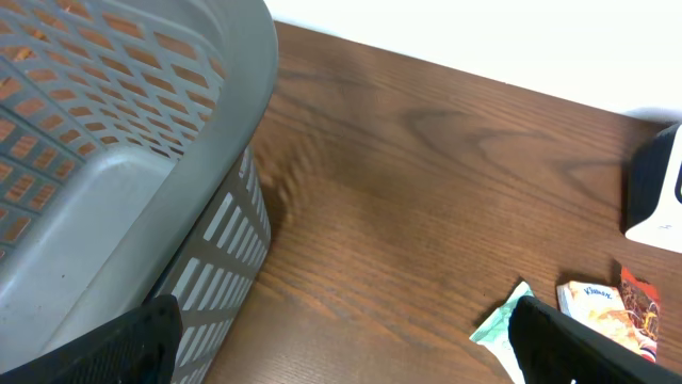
Query: Can you tell if pixel (31, 94) is more than 40 cm away from the camera?
Result: No
Query: Find how much deeper pixel (537, 125) is than pixel (643, 206) in this image.
Result: 7.0 cm
Query: How far are pixel (391, 303) and pixel (31, 94) from each other?
Result: 37.8 cm
Query: If you stretched a string from pixel (3, 219) straight to pixel (537, 125), how long would it be?
Result: 58.4 cm
Query: Please compute the straight-line distance between pixel (487, 208) and pixel (643, 206).
Result: 15.8 cm
